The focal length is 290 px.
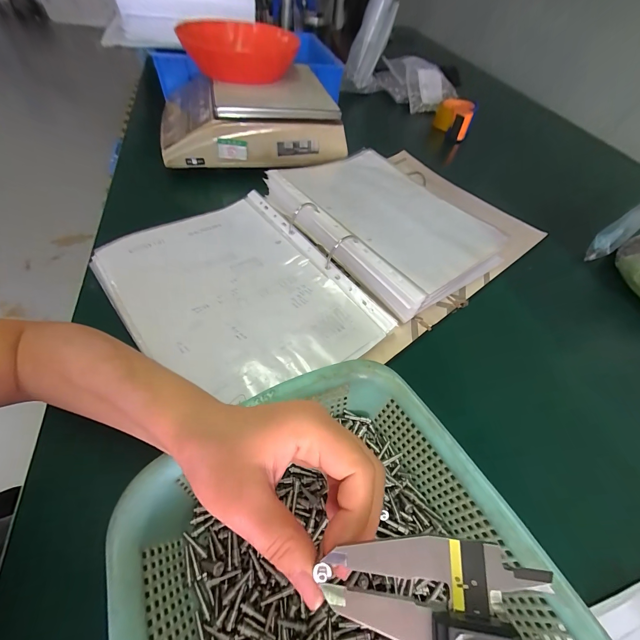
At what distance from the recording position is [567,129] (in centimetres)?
92.3

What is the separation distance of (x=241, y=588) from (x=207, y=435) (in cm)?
13.3

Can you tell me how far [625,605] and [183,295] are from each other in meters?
0.475

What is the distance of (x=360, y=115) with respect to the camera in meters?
0.837

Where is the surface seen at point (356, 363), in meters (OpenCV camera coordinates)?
(0.032, 0.038, 0.248)

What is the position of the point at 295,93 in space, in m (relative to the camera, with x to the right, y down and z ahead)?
(-0.041, -0.378, 0.482)

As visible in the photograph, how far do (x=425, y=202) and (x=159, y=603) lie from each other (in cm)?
52.9

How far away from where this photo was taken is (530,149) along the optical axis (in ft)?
3.318

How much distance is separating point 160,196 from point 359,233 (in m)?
0.379

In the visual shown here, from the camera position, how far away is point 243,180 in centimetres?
52.9

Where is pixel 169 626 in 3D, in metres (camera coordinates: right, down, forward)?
(-0.088, 0.179, 0.169)

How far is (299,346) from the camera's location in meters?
0.316

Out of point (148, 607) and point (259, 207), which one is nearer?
point (148, 607)

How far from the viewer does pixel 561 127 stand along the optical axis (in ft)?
3.037

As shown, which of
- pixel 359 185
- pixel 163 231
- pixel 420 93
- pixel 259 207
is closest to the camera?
pixel 163 231

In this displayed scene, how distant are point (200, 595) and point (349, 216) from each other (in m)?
0.422

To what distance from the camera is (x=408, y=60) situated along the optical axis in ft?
2.705

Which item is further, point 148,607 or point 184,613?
point 184,613

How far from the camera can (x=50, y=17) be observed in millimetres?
1638

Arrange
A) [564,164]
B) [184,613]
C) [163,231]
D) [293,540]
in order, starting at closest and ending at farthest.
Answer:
[293,540] → [184,613] → [163,231] → [564,164]

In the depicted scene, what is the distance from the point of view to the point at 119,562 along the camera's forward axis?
15.9 cm

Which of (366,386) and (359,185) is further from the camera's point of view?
(359,185)

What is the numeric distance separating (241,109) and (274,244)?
8.88 inches
